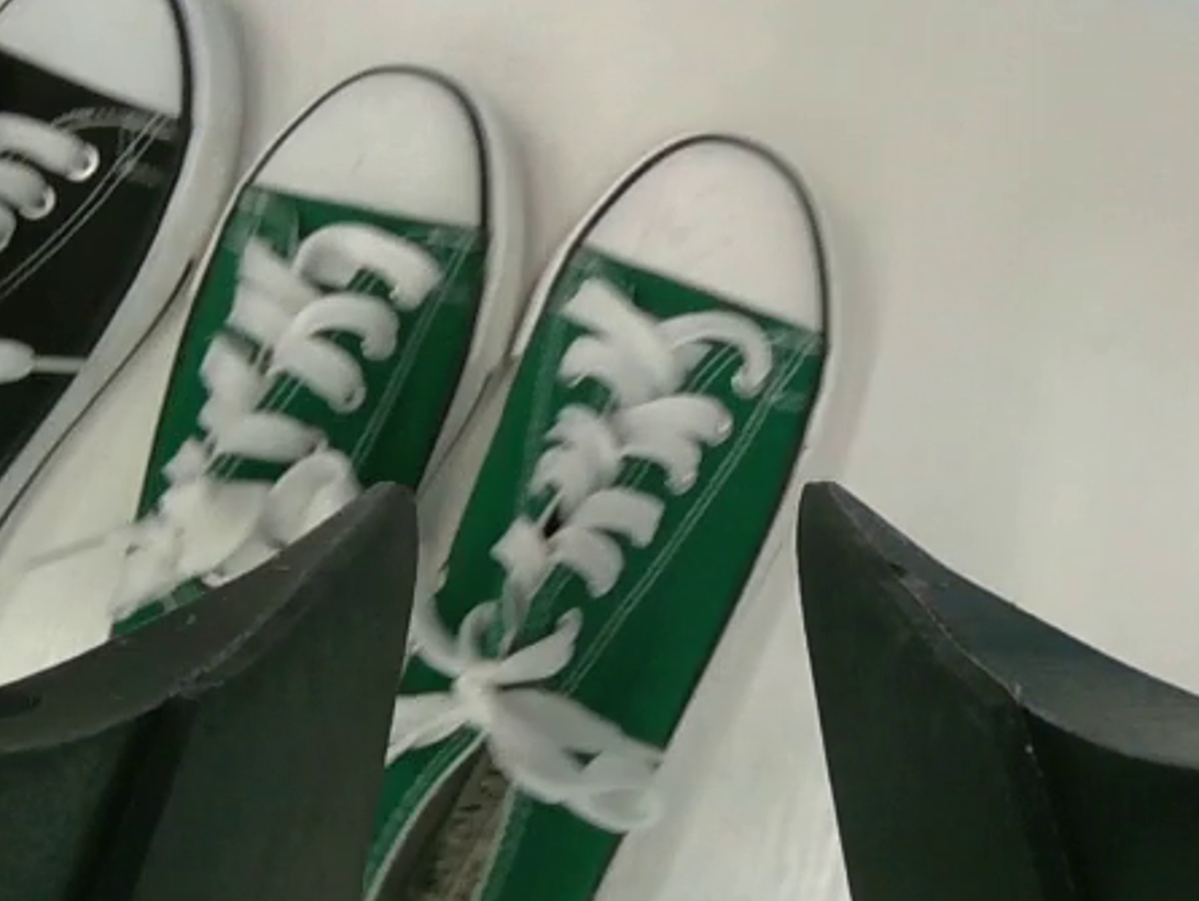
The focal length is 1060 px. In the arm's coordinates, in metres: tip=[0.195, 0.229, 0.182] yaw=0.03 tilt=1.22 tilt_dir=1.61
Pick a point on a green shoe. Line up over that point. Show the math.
Green shoe: pixel (641, 463)
Going straight down, the gripper lands at: (614, 605)
Error right in the picture ≈ 0.007 m
Error up in the picture ≈ 0.034 m
Picture right, in the arm's axes = (cos(yaw), sin(yaw)) = (cos(0.03), sin(0.03)) = (1.000, 0.030)
Picture up, in the arm's axes = (-sin(yaw), cos(yaw)) = (-0.030, 1.000)
Move = error right * picture right + error up * picture up = 0.007 * (1.000, 0.030) + 0.034 * (-0.030, 1.000) = (0.006, 0.034) m
Goal = tip + move = (0.195, 0.229) + (0.006, 0.034) = (0.201, 0.263) m
Length of the move = sqrt(0.006^2 + 0.034^2) = 0.035 m
Lined up before moving (within 0.02 m)? 0.035 >= 0.02, so no
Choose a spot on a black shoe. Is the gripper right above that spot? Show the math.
Black shoe: pixel (1, 248)
Going straight down, the gripper lands at: (614, 605)
Error right in the picture ≈ -0.172 m
Error up in the picture ≈ 0.097 m
Picture right, in the arm's axes = (cos(yaw), sin(yaw)) = (cos(0.03), sin(0.03)) = (1.000, 0.030)
Picture up, in the arm's axes = (-sin(yaw), cos(yaw)) = (-0.030, 1.000)
Move = error right * picture right + error up * picture up = -0.172 * (1.000, 0.030) + 0.097 * (-0.030, 1.000) = (-0.175, 0.092) m
Goal = tip + move = (0.195, 0.229) + (-0.175, 0.092) = (0.020, 0.321) m
Length of the move = sqrt((-0.175)^2 + 0.092^2) = 0.198 m
Lined up (within 0.02 m)? 0.198 >= 0.02, so no
